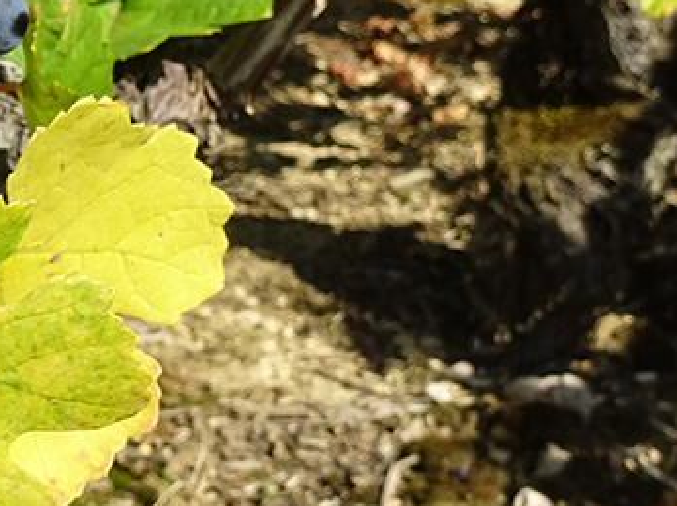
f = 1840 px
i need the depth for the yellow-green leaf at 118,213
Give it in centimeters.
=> 30.1 centimeters.
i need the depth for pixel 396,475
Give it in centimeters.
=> 77.9 centimeters.
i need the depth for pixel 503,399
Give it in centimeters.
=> 85.2 centimeters.
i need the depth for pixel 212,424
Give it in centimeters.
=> 81.4 centimeters.
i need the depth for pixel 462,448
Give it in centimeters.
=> 80.5 centimeters.
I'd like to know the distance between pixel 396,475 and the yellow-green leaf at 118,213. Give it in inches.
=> 19.8 inches.
